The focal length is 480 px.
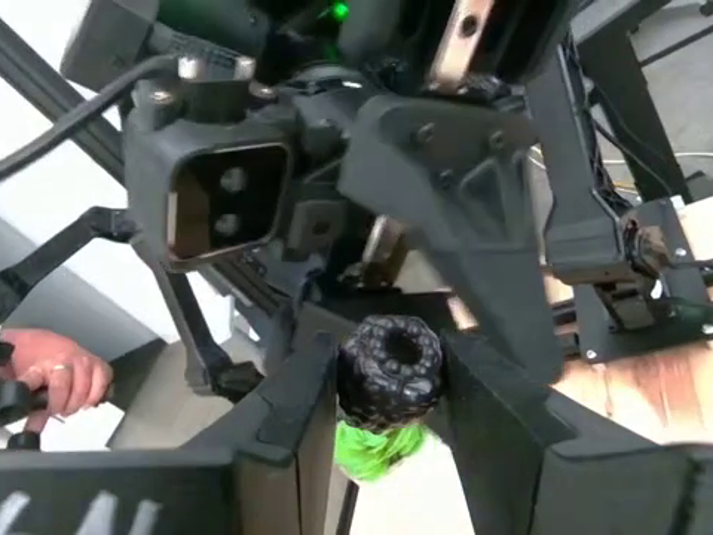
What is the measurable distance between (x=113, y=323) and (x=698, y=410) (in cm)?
399.1

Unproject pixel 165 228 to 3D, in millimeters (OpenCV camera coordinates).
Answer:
(-50, -10, 125)

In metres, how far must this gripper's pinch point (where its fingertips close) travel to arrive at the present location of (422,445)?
0.359

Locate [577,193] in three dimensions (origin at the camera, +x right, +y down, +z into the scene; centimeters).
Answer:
(19.1, -6.4, 42.0)

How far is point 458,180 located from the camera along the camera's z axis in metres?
0.122

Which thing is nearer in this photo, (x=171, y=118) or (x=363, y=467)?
(x=171, y=118)

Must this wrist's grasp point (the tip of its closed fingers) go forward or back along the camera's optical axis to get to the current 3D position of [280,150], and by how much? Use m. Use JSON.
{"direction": "forward", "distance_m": 0.025}

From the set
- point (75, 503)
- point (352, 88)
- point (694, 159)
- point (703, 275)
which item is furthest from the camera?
point (694, 159)

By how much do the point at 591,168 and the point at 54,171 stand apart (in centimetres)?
331.1

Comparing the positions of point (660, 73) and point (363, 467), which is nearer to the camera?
point (363, 467)

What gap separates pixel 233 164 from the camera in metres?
0.127

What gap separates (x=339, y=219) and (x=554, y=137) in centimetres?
33.7

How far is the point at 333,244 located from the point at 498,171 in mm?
56

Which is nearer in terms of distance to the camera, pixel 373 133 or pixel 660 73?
pixel 373 133

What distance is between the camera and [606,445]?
58mm

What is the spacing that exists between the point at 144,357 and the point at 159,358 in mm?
172

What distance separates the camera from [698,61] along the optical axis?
7.006 ft

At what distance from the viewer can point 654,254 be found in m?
0.461

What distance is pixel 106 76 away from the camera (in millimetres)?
133

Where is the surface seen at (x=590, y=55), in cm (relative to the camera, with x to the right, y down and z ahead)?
(37.4, -33.9, 77.2)

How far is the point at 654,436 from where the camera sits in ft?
1.433

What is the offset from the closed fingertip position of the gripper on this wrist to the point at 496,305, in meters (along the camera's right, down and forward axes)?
(0.024, -0.010, 0.004)

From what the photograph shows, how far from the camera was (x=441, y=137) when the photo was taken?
11.8 cm

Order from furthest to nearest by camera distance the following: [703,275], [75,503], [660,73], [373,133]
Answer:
[660,73] → [703,275] → [373,133] → [75,503]

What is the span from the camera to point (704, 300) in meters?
0.461

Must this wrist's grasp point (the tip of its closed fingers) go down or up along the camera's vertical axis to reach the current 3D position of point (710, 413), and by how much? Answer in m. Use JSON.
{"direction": "down", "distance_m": 0.109}

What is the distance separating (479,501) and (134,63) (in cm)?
13.4
